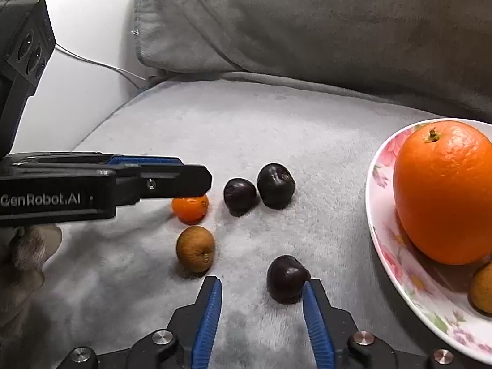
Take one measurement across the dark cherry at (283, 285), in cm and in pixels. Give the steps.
Physical size: about 2.5 cm
Edge pixels: (276, 301), (296, 258)
Apparent size = sqrt((296 - 276)^2 + (301 - 258)^2) = 47 px
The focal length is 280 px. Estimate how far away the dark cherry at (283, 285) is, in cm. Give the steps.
Distance from the camera = focal length * physical size / apparent size = 280 * 2.5 / 47 = 14.9 cm
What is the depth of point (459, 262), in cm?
10.4
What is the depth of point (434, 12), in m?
0.150
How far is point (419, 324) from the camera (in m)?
0.115
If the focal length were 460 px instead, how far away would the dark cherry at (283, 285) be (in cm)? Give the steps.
Distance from the camera = focal length * physical size / apparent size = 460 * 2.5 / 47 = 24.5 cm
